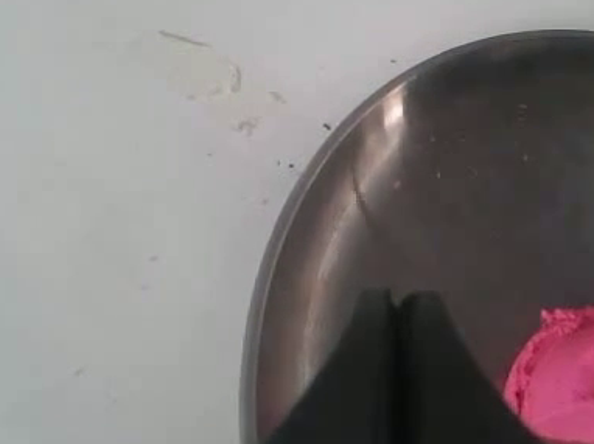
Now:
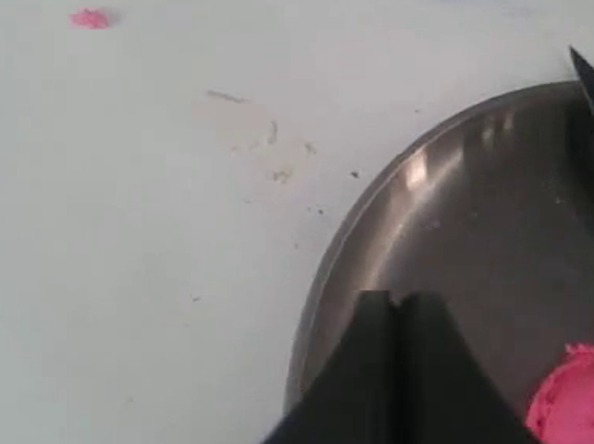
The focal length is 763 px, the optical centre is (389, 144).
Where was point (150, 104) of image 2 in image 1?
[94, 46]
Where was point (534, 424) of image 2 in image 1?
[513, 397]
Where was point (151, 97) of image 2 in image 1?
[95, 38]
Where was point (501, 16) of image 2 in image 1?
out of view
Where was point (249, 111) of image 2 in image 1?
[206, 57]
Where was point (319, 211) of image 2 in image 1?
[284, 167]
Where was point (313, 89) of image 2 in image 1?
[276, 35]
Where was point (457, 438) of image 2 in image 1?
on the gripper
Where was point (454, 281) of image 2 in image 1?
[430, 243]
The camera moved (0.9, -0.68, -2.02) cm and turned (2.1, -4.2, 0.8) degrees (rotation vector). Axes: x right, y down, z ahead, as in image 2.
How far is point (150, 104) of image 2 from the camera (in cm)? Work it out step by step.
In image 1: (94, 46)
Lens distortion: small
Without the rotation = (94, 46) rotated by (-2.1, 4.2, -0.8) degrees = (157, 80)
Parallax in y = 80 - 104 = -24 px
Pixels from centre = 80 - 144 = -64 px
Depth = (focal length · move down - pixels from centre · move ahead) / parallax = (763 · (-0.68) - (-64) · (-2.02)) / (-24) = (-518.84 - 129.28) / (-24) = -648.12 / (-24) = 27.0 cm
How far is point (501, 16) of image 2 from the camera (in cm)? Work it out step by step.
In image 1: out of view, so can't triangulate
Depth ≈ 33.5 cm
